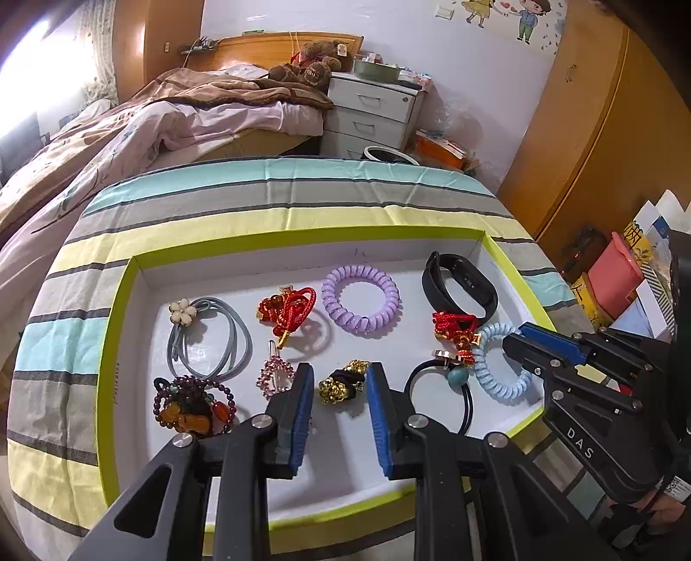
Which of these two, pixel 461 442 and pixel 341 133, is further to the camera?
pixel 341 133

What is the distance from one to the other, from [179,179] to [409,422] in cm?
32.4

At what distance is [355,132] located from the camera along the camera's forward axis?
1.053 meters

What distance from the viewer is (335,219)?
233mm

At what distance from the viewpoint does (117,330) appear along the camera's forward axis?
0.106 meters

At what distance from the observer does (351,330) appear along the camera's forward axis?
16.0 cm

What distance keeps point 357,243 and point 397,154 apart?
108.1 centimetres

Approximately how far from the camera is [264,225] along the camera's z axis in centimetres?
21.1

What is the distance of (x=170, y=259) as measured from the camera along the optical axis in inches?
5.63

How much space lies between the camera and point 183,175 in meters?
0.247

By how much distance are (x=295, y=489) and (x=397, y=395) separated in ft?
0.226

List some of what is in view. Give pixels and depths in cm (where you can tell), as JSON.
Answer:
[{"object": "dark bead bracelet", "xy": [192, 406]}, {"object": "flower", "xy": [207, 336], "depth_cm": 14.1}, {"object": "black wristband", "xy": [463, 280], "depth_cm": 19.9}, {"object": "pink clip", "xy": [274, 373], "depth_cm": 13.0}, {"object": "purple coil tie", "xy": [360, 298]}, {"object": "light blue coil hair tie", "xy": [496, 367]}]

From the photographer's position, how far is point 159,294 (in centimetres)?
15.0

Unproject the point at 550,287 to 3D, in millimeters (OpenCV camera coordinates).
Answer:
(237, -17, 235)

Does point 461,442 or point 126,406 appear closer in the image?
point 461,442

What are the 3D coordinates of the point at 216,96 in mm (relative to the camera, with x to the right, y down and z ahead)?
(-441, -722, 639)

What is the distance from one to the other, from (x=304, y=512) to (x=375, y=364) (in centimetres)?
8.1

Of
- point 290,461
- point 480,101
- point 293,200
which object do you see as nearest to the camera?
point 290,461
